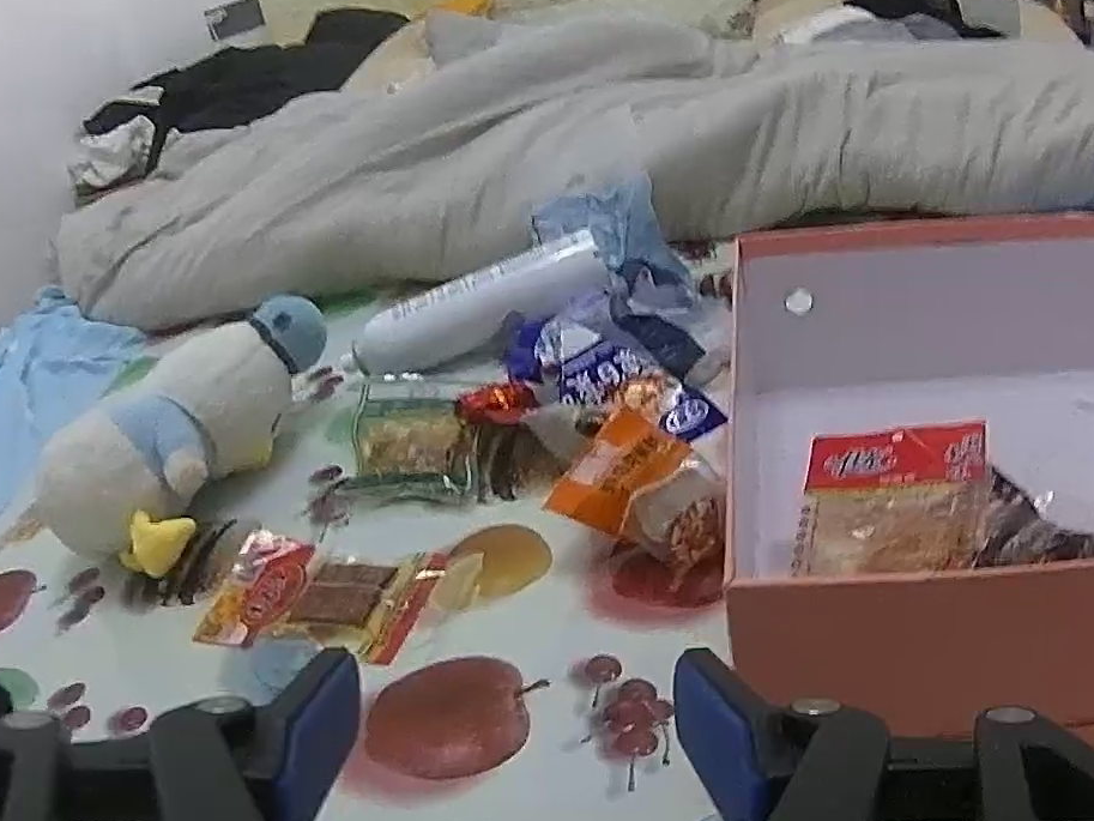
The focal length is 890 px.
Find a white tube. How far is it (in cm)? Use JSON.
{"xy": [479, 301], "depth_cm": 71.3}
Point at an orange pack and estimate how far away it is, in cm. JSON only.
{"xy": [635, 469], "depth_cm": 49.0}
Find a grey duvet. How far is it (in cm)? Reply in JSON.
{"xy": [623, 133], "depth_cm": 83.9}
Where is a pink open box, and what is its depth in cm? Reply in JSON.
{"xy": [1043, 602], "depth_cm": 25.8}
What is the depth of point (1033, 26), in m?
1.338
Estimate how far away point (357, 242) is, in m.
0.877
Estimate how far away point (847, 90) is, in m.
0.810
